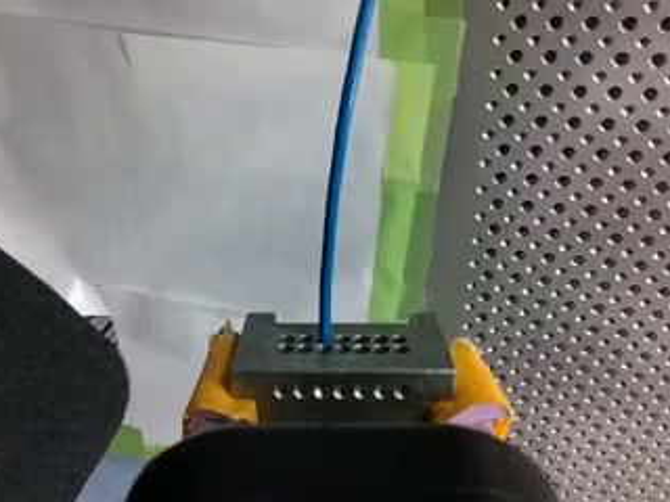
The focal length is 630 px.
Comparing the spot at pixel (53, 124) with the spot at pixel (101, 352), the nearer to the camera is the spot at pixel (53, 124).
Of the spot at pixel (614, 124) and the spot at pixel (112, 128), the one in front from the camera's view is the spot at pixel (614, 124).
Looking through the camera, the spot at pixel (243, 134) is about 18.3 in away.
